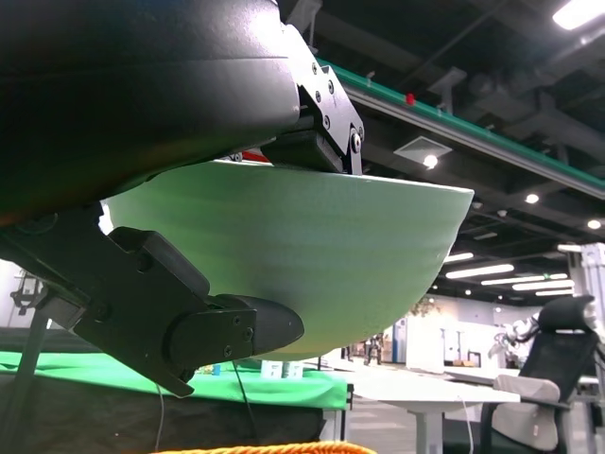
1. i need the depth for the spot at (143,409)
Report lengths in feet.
The depth of the spot at (143,409) is 2.5 feet.
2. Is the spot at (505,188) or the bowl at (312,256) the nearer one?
Checking the spot at (505,188) against the bowl at (312,256), the one with less depth is the bowl at (312,256).
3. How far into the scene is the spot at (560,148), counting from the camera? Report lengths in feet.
From the viewpoint of this photo, the spot at (560,148) is 12.9 feet away.
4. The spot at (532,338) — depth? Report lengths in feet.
The camera is separated from the spot at (532,338) by 6.6 feet.
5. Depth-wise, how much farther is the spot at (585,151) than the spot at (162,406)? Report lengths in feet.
From the camera, the spot at (585,151) is more distant than the spot at (162,406) by 10.2 feet.
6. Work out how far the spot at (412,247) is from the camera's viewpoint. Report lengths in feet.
The spot at (412,247) is at a depth of 0.4 feet.
